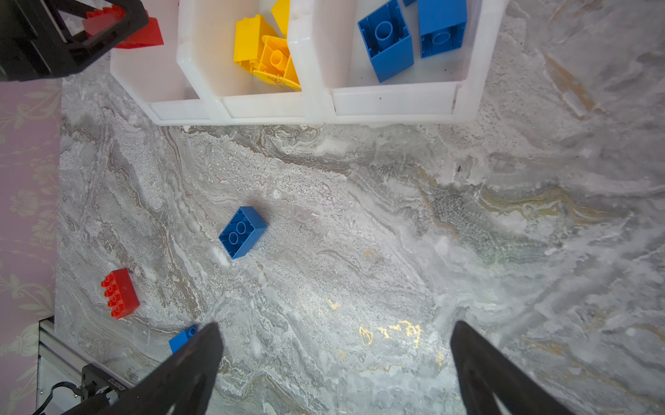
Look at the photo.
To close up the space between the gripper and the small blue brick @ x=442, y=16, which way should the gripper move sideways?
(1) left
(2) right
2
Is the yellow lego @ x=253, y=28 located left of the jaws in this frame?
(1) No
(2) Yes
2
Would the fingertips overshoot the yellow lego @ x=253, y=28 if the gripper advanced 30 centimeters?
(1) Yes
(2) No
1
